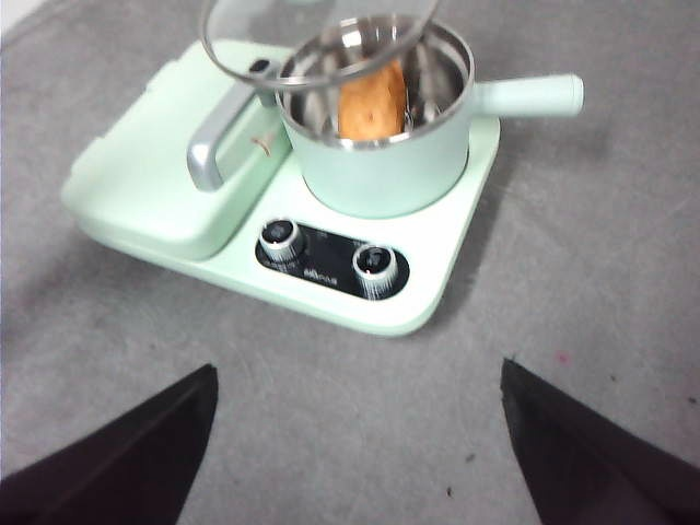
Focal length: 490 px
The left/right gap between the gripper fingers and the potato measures 0.4 inches right.
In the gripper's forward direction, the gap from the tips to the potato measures 11.5 inches.
